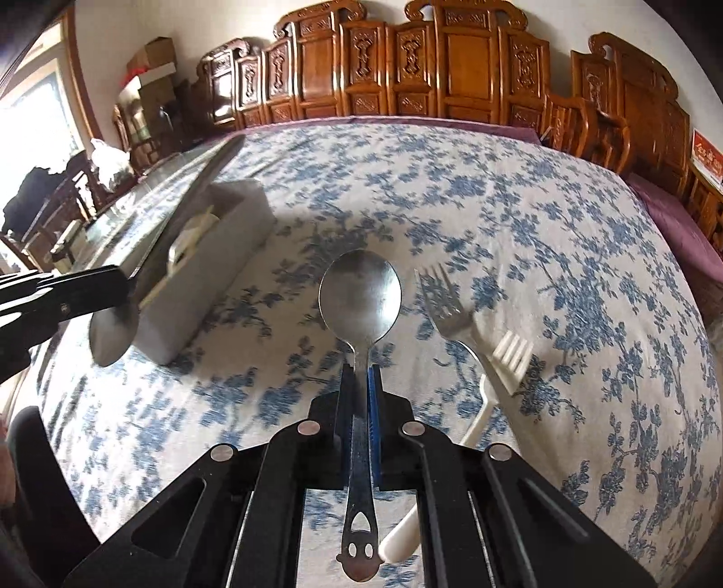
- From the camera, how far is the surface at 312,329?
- I'd estimate 19.7 centimeters.
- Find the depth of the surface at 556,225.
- 24.6 centimeters from the camera.
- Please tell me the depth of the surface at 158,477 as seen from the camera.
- It's roughly 12.8 centimeters from the lens.
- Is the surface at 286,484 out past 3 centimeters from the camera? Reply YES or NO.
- YES
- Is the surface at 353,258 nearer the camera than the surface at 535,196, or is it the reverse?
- The surface at 353,258 is closer to the camera.
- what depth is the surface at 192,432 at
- Depth: 15.2 centimeters.
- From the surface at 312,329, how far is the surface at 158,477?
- They're about 16.4 centimeters apart.
